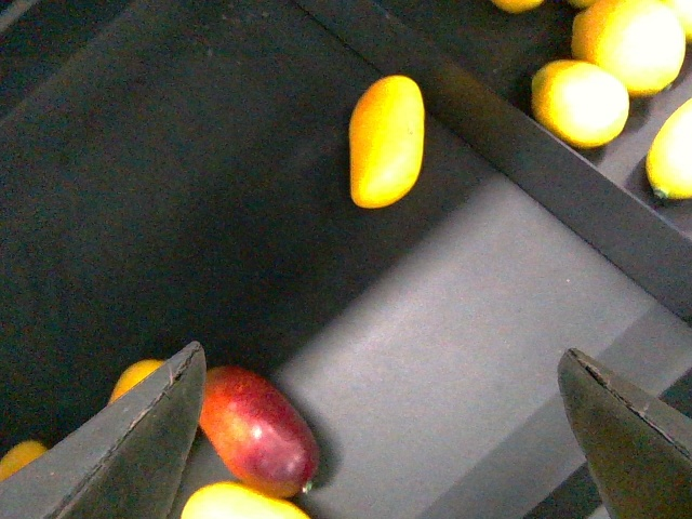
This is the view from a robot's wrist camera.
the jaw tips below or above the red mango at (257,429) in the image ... above
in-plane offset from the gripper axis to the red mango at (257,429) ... left: 7 cm / down: 18 cm
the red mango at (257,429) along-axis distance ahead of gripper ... 12 cm
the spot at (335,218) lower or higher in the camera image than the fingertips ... higher
